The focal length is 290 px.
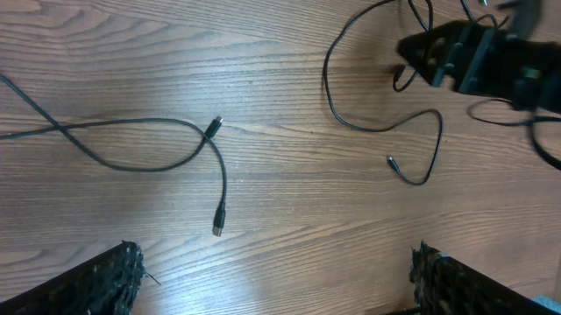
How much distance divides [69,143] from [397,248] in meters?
0.560

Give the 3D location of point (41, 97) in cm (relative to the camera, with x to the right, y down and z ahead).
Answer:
(-27.1, -6.8, 31.9)

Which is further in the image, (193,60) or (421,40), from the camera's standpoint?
(193,60)

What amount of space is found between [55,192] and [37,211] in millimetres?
29

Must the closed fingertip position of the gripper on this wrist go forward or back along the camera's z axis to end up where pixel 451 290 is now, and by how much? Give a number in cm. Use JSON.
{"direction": "back", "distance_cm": 1.9}

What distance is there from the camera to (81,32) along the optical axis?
0.323 meters

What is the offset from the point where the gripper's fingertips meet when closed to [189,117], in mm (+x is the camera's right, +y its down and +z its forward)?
(-121, -87, 284)

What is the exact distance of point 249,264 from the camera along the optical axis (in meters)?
0.443

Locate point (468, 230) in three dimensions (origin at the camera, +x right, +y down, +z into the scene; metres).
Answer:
(0.414, 0.161, 0.624)

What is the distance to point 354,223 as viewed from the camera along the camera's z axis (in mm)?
506

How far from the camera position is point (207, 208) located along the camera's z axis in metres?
0.407

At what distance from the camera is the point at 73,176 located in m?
0.341

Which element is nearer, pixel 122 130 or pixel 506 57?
pixel 506 57

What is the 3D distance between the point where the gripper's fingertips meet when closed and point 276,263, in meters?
0.391

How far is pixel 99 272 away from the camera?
0.075 meters

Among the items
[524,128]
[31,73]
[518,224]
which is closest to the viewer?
[31,73]

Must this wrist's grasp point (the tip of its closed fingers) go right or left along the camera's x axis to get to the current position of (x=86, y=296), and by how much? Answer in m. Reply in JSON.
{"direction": "left", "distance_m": 0.048}

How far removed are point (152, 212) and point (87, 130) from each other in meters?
0.129

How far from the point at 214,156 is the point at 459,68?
312 millimetres

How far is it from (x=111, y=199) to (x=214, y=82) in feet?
0.656

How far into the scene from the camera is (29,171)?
1.065ft

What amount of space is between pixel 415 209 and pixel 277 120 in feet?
1.110

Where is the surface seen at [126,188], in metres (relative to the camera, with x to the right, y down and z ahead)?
(-0.199, 0.040, 0.364)

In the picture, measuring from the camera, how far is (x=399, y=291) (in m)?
0.573

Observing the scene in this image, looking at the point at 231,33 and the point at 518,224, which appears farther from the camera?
the point at 518,224

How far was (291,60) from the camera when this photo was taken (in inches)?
16.52

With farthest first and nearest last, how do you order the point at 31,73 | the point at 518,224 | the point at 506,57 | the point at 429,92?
1. the point at 518,224
2. the point at 429,92
3. the point at 31,73
4. the point at 506,57
